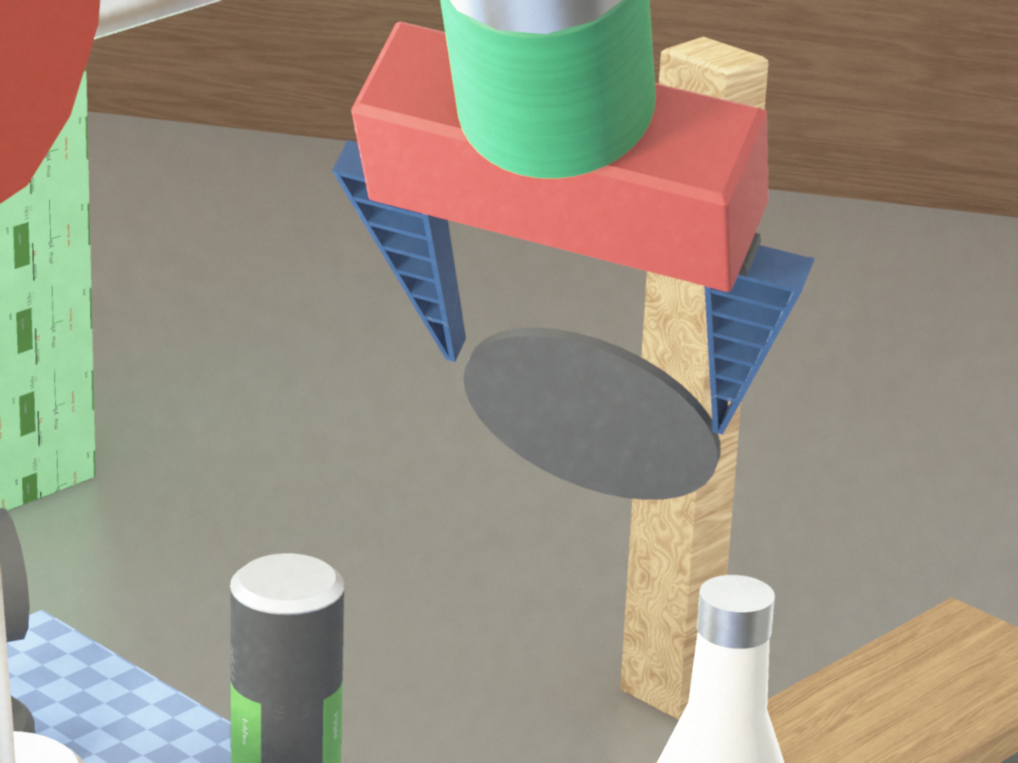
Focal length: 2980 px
Question: Please tell me the depth of the coaster at column 592, row 414 as seen from the camera. I need it in centimetres. Leave out the unit.
Answer: 113

Question: Give me the depth of point column 670, row 368. I need it in centimetres. Leave out the unit.
Answer: 303

Question: point column 163, row 277 further than 200cm from cam
Reply YES or NO.
Answer: YES

Question: Taking point column 643, row 266 as the reference, how far behind it is point column 886, row 343 in depth (centimetres)? Leave out the unit.
Answer: 309

Question: Compared with point column 647, row 198, is point column 263, row 272 closer to the camera? Reply YES or NO.
Answer: NO

Question: How far off is point column 310, row 753 from whoever took this picture (centimetres)? Leave out the unit.
Answer: 140

Question: distance from point column 886, row 343 to the coaster at column 592, row 414 (centimetres)? Leave out the unit.
Answer: 300

